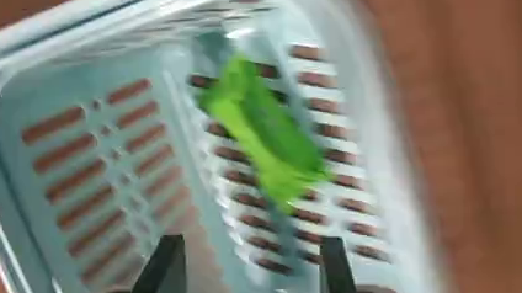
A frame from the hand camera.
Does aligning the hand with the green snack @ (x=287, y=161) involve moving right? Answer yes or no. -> yes
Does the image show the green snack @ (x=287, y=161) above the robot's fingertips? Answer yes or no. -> yes
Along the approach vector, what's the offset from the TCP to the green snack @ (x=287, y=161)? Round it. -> 0.19 m
